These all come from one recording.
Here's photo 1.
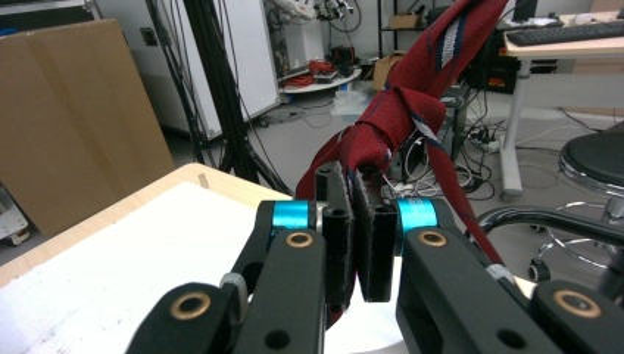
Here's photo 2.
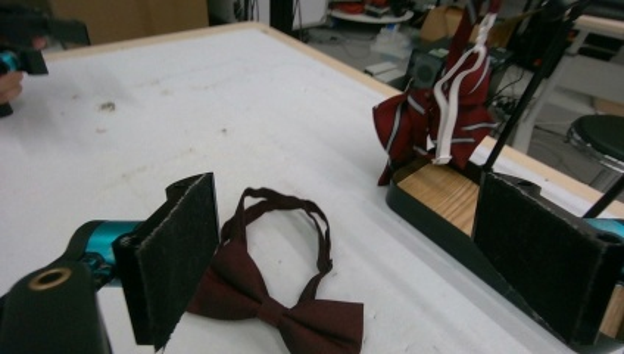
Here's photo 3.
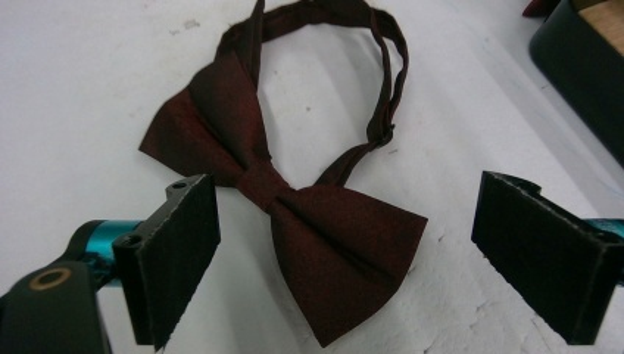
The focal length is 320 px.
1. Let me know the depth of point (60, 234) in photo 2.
About 258 millimetres
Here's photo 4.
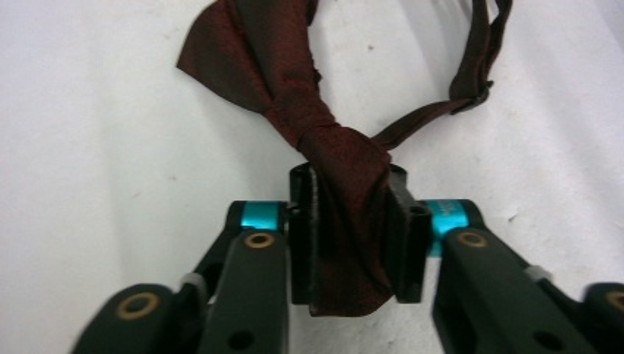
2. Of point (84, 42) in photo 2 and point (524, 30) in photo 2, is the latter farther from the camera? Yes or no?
Yes
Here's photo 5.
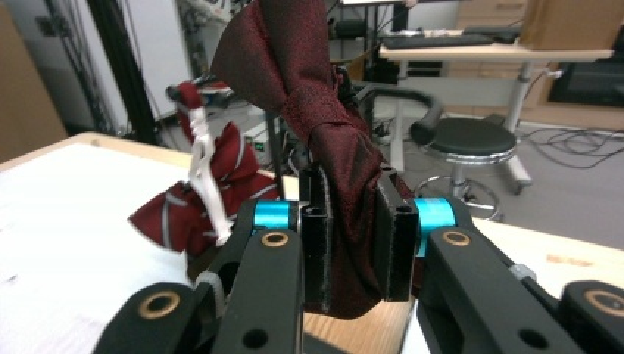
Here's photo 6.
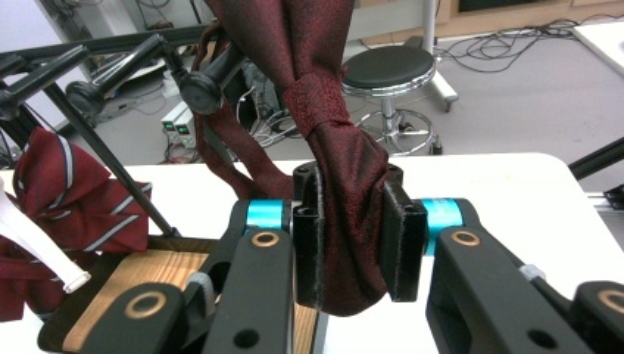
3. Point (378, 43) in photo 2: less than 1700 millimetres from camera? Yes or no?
No
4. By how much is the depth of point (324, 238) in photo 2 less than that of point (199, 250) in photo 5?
53 millimetres
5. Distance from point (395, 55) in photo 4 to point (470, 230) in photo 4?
About 85 millimetres
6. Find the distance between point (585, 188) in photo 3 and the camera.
About 140 millimetres
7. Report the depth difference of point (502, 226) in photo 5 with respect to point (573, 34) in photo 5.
About -699 millimetres
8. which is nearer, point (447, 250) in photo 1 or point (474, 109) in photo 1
Point (447, 250) in photo 1
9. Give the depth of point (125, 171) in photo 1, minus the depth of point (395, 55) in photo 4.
1648 millimetres
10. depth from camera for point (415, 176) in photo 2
About 336 millimetres
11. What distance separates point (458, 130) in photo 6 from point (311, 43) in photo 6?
About 1484 millimetres
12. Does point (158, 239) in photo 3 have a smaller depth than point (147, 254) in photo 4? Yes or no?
Yes
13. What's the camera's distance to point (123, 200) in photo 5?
About 453 millimetres
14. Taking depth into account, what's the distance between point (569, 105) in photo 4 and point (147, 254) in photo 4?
About 165 millimetres
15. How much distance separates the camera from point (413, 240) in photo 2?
About 285 millimetres
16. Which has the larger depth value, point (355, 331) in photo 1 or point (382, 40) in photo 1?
Point (382, 40) in photo 1
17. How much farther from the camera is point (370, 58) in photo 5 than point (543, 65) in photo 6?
1027 millimetres
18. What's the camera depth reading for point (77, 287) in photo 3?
About 51 millimetres
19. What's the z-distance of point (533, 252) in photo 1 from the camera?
About 1131 millimetres
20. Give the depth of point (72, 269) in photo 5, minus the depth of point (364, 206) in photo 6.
250 millimetres
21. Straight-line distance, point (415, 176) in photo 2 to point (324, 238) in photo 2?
About 133 millimetres
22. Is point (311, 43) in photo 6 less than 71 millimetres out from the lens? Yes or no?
No
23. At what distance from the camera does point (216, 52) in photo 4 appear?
About 104 millimetres
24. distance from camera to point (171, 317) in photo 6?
About 50 millimetres
